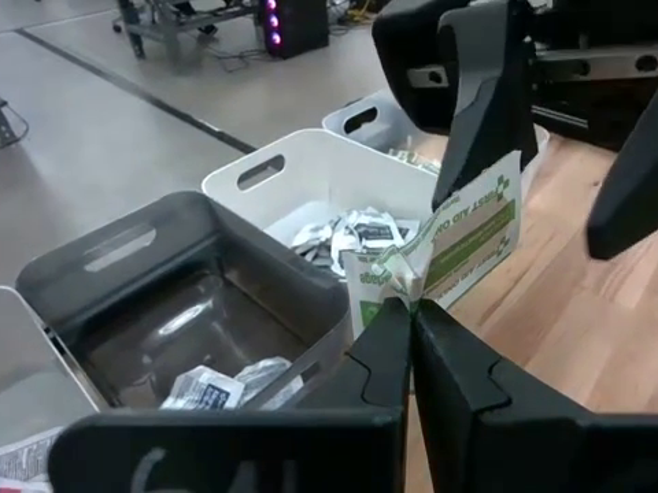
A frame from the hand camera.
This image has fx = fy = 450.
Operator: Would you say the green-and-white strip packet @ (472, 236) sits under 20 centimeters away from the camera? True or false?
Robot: True.
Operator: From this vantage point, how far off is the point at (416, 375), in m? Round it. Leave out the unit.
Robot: 0.09
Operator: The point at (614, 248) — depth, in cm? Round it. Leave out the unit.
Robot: 9
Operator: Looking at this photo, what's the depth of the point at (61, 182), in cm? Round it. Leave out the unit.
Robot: 222
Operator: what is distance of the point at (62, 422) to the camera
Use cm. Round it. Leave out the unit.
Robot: 31
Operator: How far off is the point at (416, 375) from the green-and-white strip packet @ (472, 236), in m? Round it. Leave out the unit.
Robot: 0.04
